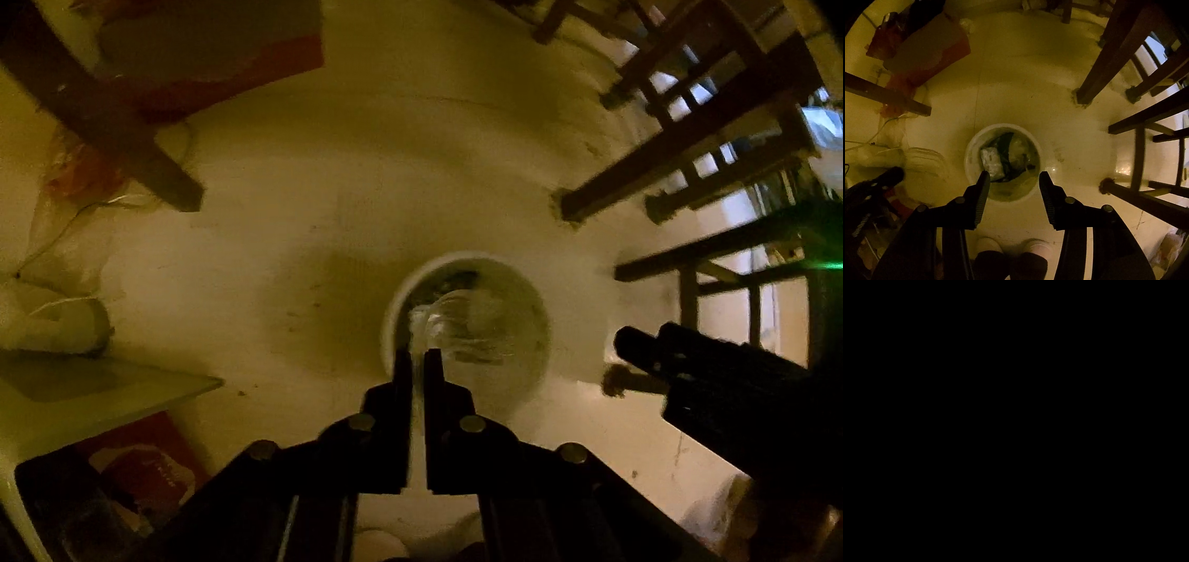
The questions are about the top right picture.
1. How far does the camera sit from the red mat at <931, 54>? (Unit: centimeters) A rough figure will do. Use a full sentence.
From where the picture was taken, the red mat at <931, 54> is about 38 centimeters away.
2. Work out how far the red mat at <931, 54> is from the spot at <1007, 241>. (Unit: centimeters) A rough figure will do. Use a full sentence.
The direct distance between the red mat at <931, 54> and the spot at <1007, 241> works out to 84 centimeters.
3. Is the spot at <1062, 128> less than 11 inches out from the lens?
Nope.
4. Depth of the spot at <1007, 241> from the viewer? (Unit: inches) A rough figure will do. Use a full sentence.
Relative to the camera, the spot at <1007, 241> sits at a depth of 17 inches.
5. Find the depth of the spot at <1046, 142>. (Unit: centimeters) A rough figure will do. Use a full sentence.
In this image, the depth of the spot at <1046, 142> is roughly 43 centimeters.
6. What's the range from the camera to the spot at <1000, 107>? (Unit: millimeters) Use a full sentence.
In camera coordinates, the spot at <1000, 107> has a depth of 458 millimeters.
